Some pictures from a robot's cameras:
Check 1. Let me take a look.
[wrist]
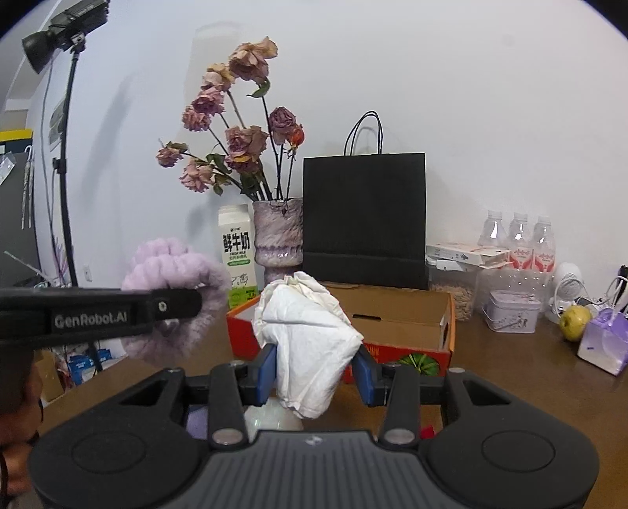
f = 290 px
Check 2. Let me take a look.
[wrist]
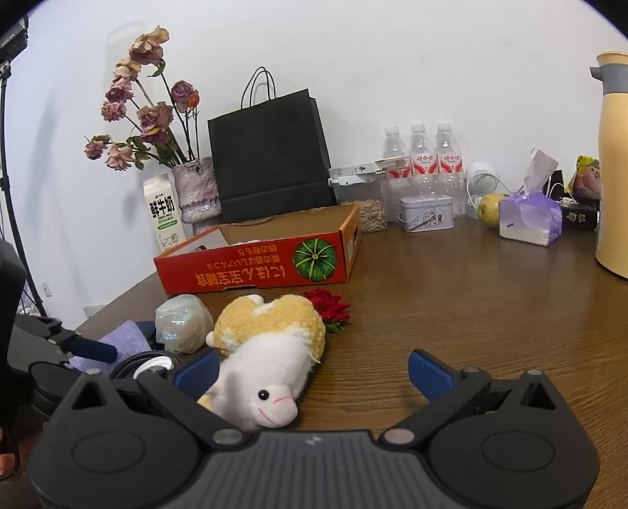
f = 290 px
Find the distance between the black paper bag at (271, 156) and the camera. 573 millimeters
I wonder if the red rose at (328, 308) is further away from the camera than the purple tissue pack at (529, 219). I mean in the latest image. no
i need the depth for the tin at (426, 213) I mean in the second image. 539 millimeters
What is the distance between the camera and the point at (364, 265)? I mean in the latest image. 433 millimeters
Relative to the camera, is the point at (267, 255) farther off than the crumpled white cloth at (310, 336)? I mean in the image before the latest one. yes
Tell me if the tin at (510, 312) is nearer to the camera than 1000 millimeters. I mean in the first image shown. yes
